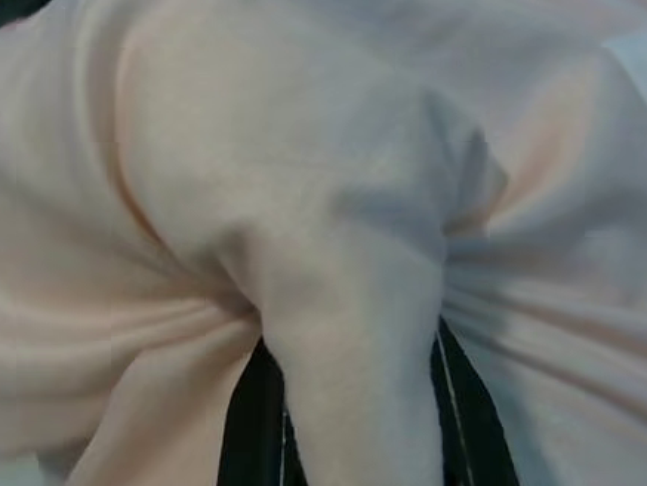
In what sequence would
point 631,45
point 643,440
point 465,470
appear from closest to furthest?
point 465,470
point 643,440
point 631,45

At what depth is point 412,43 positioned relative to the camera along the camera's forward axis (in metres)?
0.121

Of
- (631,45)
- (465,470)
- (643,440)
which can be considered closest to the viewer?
(465,470)

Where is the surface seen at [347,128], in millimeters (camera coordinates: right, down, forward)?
(3, -16, 85)

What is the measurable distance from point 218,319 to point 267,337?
29mm

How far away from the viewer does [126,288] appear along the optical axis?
0.360ft

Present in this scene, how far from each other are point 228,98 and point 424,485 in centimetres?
6.0

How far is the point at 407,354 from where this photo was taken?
7.1 centimetres

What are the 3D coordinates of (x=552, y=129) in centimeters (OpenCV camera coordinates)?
(4.4, -2.2, 11.7)

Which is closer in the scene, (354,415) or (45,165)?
(354,415)

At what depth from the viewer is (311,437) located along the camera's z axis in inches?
2.68

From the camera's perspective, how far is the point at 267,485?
6.6 cm

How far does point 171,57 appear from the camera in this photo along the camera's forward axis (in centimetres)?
9.9

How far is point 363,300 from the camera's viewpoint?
0.071m

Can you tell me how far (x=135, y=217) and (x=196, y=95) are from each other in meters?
0.023

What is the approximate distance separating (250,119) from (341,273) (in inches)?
1.18

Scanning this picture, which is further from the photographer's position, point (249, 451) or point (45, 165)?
point (45, 165)

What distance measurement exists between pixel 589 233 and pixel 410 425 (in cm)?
6.5

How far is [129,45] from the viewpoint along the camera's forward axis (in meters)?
0.105

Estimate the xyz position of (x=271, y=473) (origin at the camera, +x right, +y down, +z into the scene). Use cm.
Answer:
(-0.6, 2.5, 6.7)

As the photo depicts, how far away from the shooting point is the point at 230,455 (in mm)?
70

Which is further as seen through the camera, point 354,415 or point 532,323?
point 532,323

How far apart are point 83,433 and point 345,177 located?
0.079m
